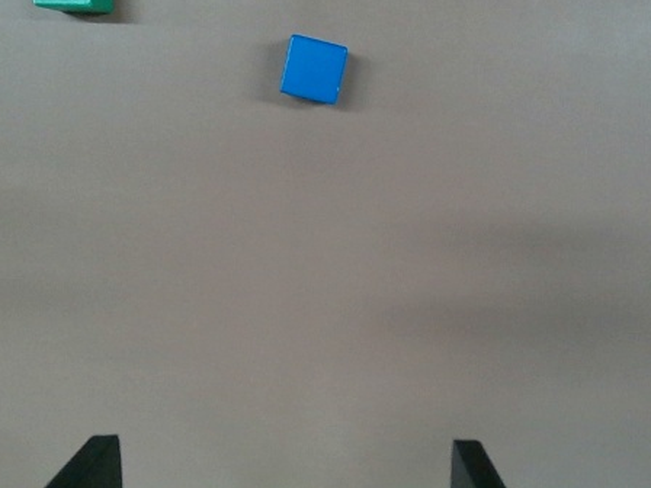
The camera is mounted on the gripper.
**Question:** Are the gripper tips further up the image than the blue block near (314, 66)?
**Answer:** no

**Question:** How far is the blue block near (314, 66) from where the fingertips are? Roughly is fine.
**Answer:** 38 centimeters

